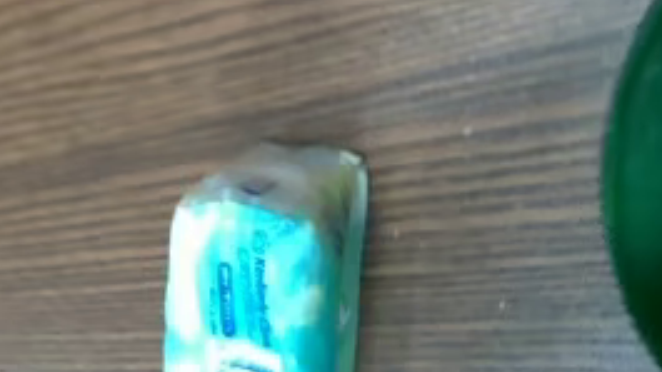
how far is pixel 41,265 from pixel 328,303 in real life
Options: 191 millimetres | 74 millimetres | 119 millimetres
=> 119 millimetres
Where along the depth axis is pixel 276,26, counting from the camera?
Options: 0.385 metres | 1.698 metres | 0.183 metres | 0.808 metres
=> 0.183 metres
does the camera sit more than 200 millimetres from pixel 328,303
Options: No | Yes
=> No
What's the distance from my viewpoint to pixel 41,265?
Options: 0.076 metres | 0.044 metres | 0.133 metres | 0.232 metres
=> 0.232 metres
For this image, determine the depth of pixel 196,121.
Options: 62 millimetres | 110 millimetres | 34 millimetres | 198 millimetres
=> 198 millimetres
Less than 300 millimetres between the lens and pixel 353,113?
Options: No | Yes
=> Yes
